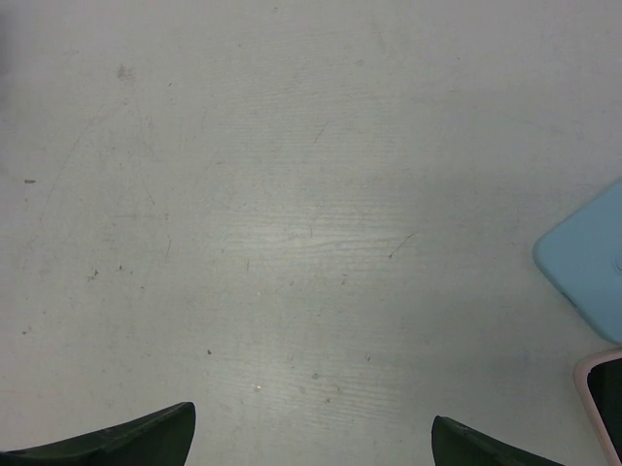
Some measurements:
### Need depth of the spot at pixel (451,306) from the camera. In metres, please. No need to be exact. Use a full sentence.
Looking through the camera, the spot at pixel (451,306) is about 0.24 metres away.

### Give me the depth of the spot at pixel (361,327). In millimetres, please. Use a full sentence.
In this image, the depth of the spot at pixel (361,327) is roughly 251 millimetres.

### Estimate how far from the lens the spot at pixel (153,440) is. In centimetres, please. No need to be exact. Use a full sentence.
Looking through the camera, the spot at pixel (153,440) is about 10 centimetres away.

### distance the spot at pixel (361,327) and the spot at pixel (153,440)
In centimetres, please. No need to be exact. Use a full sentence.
The segment joining the spot at pixel (361,327) and the spot at pixel (153,440) has a length of 17 centimetres.

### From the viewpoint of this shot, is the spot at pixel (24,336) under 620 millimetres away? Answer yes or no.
Yes

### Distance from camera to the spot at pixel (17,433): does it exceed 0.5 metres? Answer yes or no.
No

